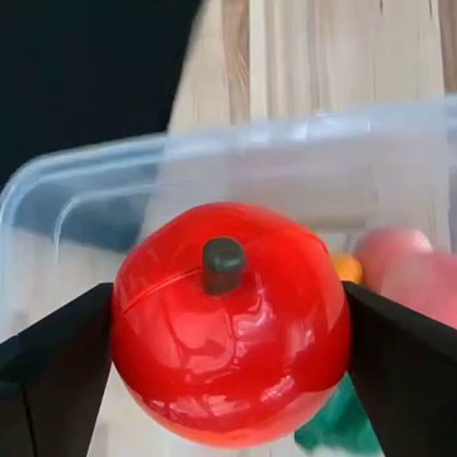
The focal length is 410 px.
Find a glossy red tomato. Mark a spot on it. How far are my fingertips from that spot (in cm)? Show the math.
Where the fingertips would meet: pixel (229, 300), depth ≈ 10.9 cm
Glossy red tomato: pixel (231, 334), depth ≈ 7.9 cm
Forward = object depth - fingertip depth = 7.9 - 10.9 = -3.0 cm
Right of the fingertips ≈ -0.3 cm
Down from the fingertips ≈ 0.2 cm
Total distance = √(forward² + right² + down²) = √((-3.0)² + (-0.3)² + 0.2²) = 3.0 cm
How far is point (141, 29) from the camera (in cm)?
23.7
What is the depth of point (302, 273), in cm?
8.4
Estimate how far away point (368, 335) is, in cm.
8.6
